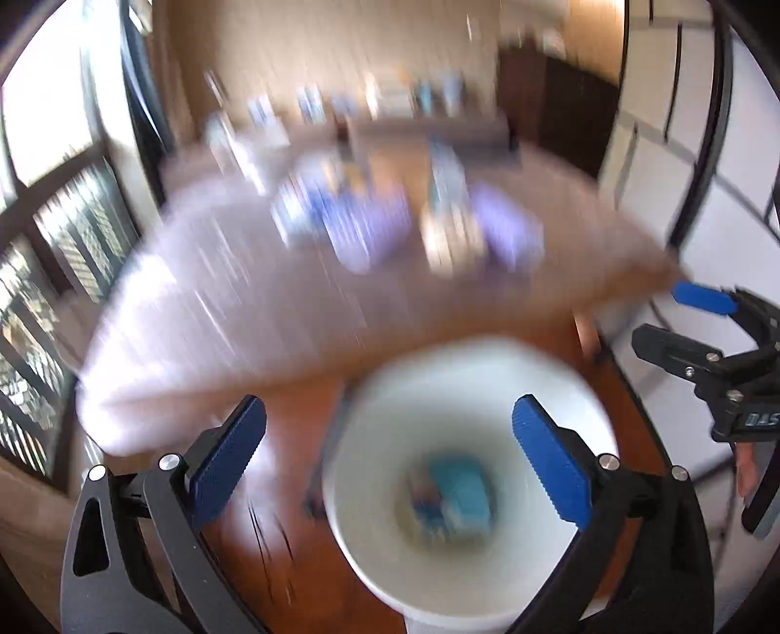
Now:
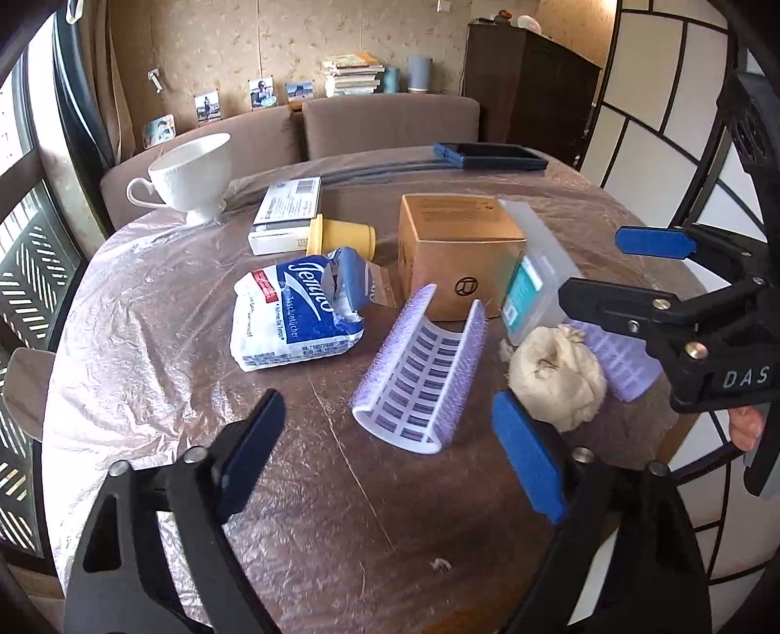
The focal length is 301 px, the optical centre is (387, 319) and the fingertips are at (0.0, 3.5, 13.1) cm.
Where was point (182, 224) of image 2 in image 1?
[246, 192]
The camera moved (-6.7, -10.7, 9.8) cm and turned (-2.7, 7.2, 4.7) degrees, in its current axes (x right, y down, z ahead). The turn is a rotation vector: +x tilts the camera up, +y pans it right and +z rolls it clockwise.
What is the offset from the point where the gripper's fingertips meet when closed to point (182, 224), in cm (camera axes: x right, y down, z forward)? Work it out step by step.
Same point in image 1: (246, 192)
Lens distortion: too large to triangulate
Depth ~ 23.8 cm
Right of the camera ~ -20.5 cm
Down from the camera ~ -9.5 cm
From the fingertips = (right, down, depth) - fingertips = (-20.5, -9.5, 23.8) - (0.0, 3.5, 13.1) = (-20.5, -13.0, 10.7) cm
Would the fingertips close on that exact spot? no
